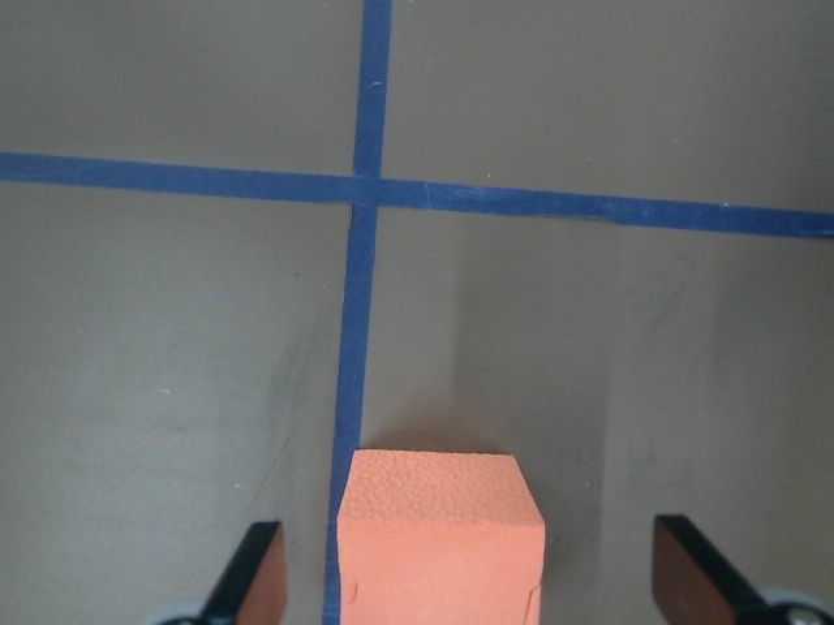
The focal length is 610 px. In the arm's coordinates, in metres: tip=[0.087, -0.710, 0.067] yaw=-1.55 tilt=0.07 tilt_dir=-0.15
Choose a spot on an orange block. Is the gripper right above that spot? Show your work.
Orange block: pixel (441, 530)
Spot straight below the gripper: (460, 510)
Error right in the image ~ -0.006 m
Error up in the image ~ -0.003 m
Image right, in the arm's axes = (cos(yaw), sin(yaw)) = (cos(-1.55), sin(-1.55)) = (0.021, -1.000)
Image up, in the arm's axes = (-sin(yaw), cos(yaw)) = (1.000, 0.021)
Move = error right * image right + error up * image up = -0.006 * (0.021, -1.000) + (-0.003) * (1.000, 0.021) = (-0.003, 0.006) m
Goal = tip + move = (0.087, -0.710) + (-0.003, 0.006) = (0.084, -0.704) m
Distance to move = sqrt((-0.003)**2 + 0.006**2) = 0.007 m
Lined up (within 0.02 m)? 0.007 < 0.02, so yes
